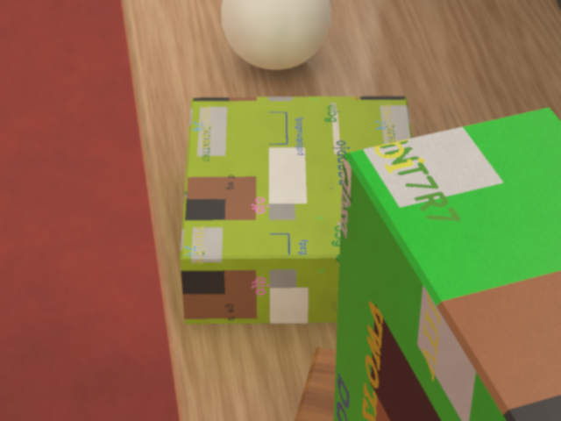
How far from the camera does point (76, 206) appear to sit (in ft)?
5.630

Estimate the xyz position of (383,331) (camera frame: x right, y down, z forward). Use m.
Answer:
(0.017, 0.020, 0.218)

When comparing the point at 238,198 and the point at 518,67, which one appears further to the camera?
the point at 518,67

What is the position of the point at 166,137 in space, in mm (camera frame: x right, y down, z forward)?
(-43, -27, 495)

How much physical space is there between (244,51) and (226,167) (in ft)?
0.289

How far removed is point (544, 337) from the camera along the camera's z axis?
0.610 ft

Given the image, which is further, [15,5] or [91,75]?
[15,5]

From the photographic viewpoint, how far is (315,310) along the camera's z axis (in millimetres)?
419

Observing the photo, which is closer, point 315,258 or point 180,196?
point 315,258

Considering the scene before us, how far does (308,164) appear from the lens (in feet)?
1.431

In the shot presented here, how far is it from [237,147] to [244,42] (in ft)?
0.250

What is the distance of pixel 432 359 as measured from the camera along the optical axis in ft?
0.650

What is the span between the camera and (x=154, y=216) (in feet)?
1.525

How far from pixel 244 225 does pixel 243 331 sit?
0.034m

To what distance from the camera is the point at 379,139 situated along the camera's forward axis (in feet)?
1.463

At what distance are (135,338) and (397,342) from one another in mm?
1347

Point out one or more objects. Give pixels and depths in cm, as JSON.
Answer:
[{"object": "box", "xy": [272, 203], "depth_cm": 42.2}]

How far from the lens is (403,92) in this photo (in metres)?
0.516
